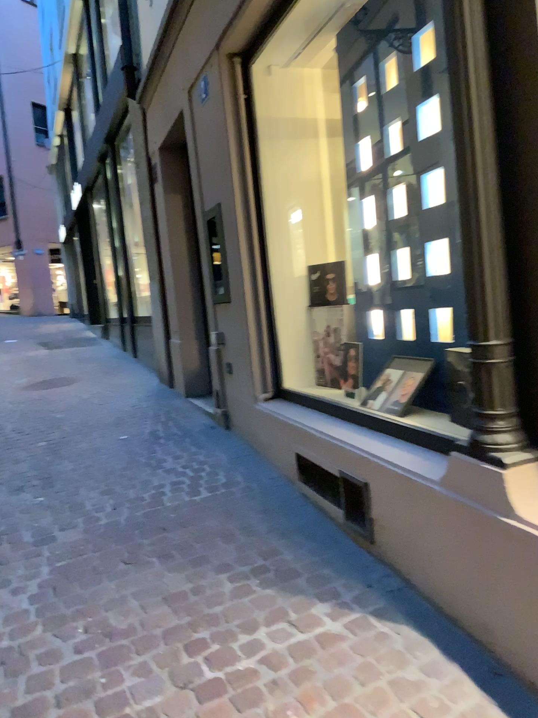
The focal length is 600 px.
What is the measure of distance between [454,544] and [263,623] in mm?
691

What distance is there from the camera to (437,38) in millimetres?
2329

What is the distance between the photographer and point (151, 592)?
2.29 metres

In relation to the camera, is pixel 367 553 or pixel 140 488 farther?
pixel 140 488

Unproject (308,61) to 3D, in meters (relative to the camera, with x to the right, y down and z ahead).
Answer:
(0.24, -1.76, 3.52)

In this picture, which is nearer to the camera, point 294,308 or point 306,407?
point 306,407

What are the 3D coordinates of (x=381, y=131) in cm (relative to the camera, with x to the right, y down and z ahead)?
(53, -108, 282)

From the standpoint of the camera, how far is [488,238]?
1619mm

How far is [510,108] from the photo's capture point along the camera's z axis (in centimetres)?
157

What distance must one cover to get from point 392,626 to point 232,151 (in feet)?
9.08

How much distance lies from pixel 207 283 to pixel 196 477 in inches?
60.7

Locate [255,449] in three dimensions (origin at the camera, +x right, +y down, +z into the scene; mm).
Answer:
(-86, 567, 3778)

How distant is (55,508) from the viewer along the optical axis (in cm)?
321

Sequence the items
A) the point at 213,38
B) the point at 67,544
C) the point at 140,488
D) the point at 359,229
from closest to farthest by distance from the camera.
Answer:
the point at 67,544 → the point at 359,229 → the point at 140,488 → the point at 213,38

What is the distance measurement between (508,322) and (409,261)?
110 centimetres

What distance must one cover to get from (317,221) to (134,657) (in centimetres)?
267

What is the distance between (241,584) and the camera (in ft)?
7.49

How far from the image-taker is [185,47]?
13.9 feet

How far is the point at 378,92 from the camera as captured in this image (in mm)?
2794

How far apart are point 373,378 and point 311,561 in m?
1.16

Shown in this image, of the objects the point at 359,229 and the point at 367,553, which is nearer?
the point at 367,553

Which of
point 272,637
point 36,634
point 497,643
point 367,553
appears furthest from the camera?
point 367,553

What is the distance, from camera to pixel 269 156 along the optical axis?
3.62 meters
